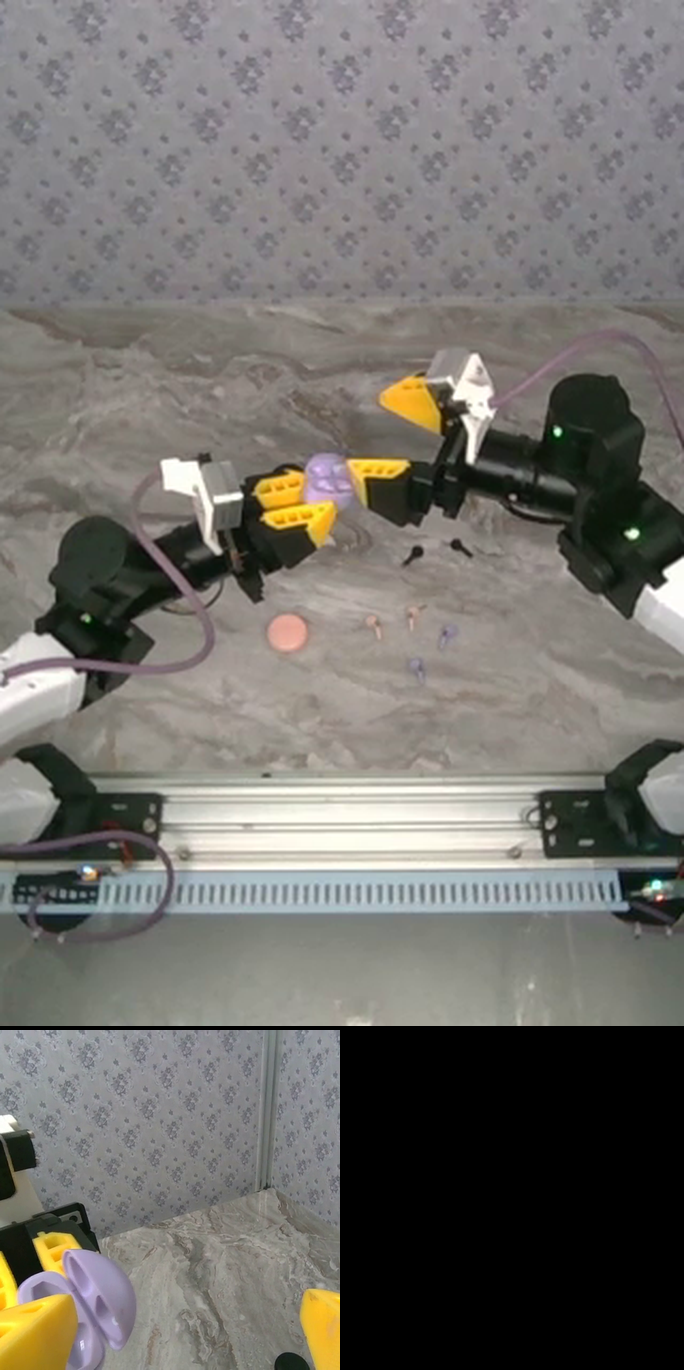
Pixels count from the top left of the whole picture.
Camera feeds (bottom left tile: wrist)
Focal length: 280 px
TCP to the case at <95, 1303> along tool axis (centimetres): 1.0
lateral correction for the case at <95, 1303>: left
